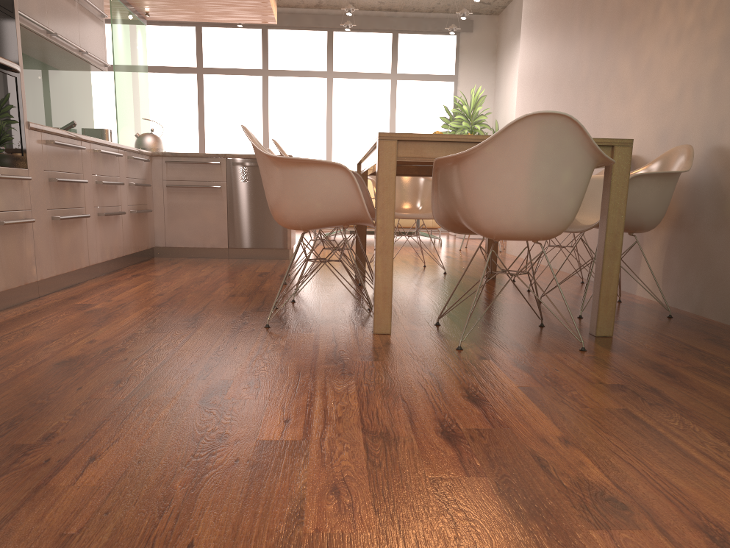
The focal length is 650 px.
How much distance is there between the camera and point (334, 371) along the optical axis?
211cm

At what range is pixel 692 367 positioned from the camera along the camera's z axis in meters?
2.27

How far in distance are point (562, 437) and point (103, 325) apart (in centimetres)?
201

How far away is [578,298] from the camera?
387 cm

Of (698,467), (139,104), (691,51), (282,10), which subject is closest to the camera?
(698,467)

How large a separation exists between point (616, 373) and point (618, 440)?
0.67 metres

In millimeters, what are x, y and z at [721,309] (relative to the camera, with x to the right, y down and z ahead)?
(1737, 174, 3177)

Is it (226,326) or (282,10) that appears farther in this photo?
(282,10)

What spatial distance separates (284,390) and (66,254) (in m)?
2.47

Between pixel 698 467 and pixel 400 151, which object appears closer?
pixel 698 467

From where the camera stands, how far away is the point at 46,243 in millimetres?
3532

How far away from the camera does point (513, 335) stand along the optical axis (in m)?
2.74

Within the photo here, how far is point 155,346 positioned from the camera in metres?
2.39

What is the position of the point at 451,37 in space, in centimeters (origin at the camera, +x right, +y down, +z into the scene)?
(136, -370, 1067)

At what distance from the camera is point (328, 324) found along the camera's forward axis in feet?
9.54

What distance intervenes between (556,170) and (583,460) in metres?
1.25

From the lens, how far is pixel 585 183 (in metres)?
2.46

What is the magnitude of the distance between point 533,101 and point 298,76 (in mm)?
5234

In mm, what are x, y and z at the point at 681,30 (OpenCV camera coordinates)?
(1732, -1324, 3717)

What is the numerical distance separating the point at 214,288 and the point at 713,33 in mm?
2998

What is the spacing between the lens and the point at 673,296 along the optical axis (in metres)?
3.62

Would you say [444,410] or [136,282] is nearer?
[444,410]

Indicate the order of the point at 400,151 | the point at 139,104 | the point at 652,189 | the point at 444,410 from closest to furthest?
the point at 444,410 < the point at 400,151 < the point at 652,189 < the point at 139,104
